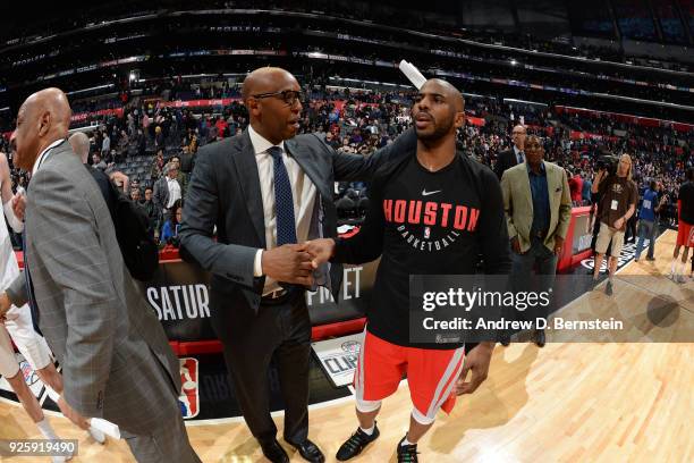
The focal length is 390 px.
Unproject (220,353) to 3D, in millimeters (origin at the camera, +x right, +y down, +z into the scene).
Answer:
(-1059, 1021, 3303)

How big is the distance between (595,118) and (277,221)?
3369 centimetres

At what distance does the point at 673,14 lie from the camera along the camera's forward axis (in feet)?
92.4

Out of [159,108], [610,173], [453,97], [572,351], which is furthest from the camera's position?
[159,108]

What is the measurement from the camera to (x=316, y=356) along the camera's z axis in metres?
3.24

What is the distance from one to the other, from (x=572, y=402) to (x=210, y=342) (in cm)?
273

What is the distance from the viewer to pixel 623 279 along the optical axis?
16.6ft

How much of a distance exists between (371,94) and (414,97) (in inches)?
919

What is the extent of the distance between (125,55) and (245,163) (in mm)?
27286

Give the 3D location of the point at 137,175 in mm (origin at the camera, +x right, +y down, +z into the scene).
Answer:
(-6352, -1704, 11969)

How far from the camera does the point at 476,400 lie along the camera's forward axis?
268 cm

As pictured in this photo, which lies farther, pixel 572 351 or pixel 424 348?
pixel 572 351

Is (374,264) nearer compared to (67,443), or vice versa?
(67,443)

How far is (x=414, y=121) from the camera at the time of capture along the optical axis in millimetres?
1470

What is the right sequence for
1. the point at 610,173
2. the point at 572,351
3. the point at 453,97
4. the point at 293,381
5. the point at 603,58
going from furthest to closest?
the point at 603,58
the point at 610,173
the point at 572,351
the point at 293,381
the point at 453,97

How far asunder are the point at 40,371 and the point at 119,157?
12411 millimetres

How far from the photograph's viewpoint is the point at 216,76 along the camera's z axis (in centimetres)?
2380

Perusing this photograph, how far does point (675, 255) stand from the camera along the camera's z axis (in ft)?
16.8

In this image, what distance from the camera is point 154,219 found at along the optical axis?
6.24m

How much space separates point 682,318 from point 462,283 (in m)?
3.87

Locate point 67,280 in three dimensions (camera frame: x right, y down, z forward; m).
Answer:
(-0.73, 0.13, 1.02)

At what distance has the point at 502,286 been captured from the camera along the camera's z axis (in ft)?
5.47

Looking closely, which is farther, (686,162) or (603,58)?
(603,58)
